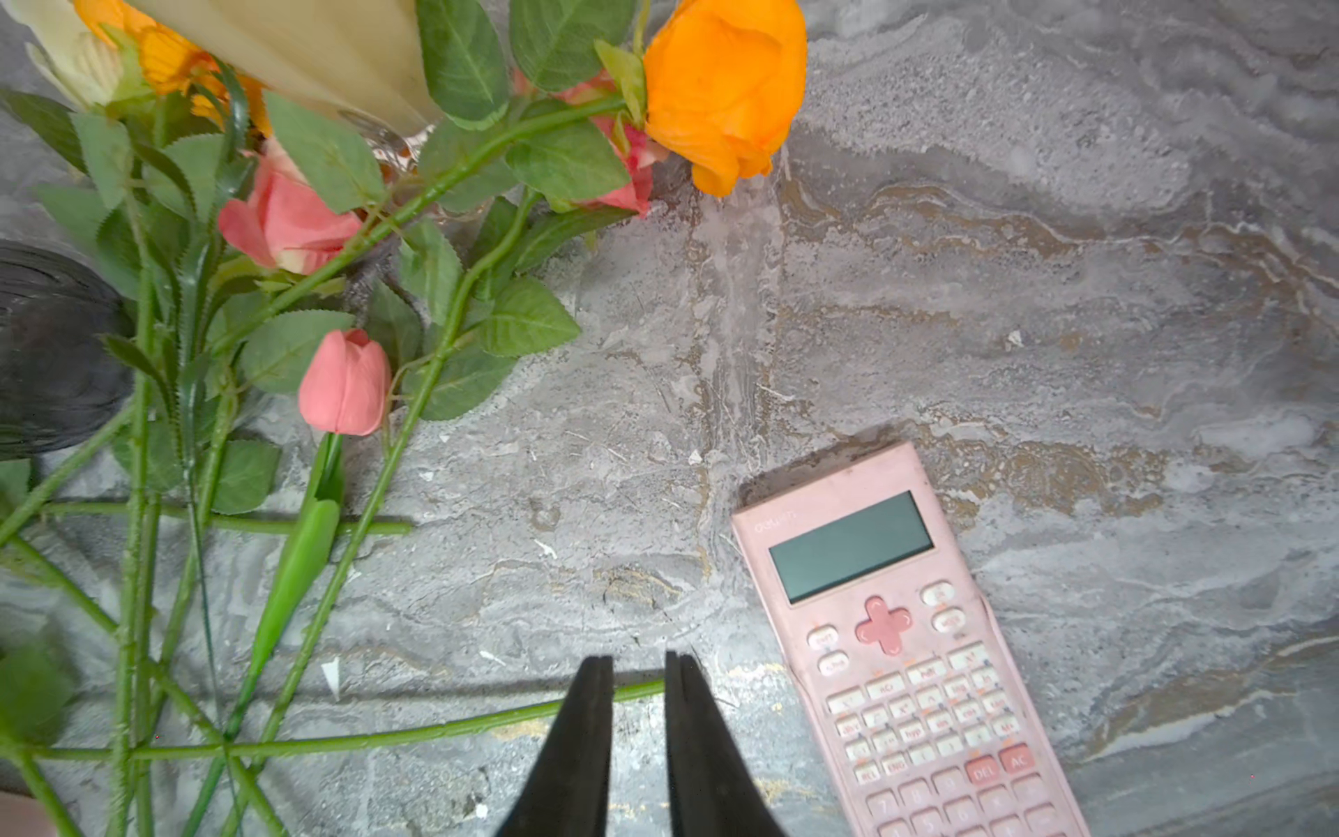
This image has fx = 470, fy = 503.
Depth reading at the pink calculator seen at x=918, y=704, in inches?
=> 7.3 in from the camera.
Of the two, the orange rose seen at x=727, y=54 and the pink bud seen at x=346, y=385, which is closest to the camera?
=> The orange rose is in front.
Please give distance of the orange rose seen at x=727, y=54 from the pink calculator seen at x=918, y=704. (Unit: inches)
=> That's roughly 9.3 in.
In this picture, how far from the camera is the green stem seen at x=351, y=524, in inches?
=> About 9.2 in from the camera.
Measure the pink bud seen at x=346, y=385 for me, longest side. (Unit: inches)
=> It measures roughly 1.9 in.
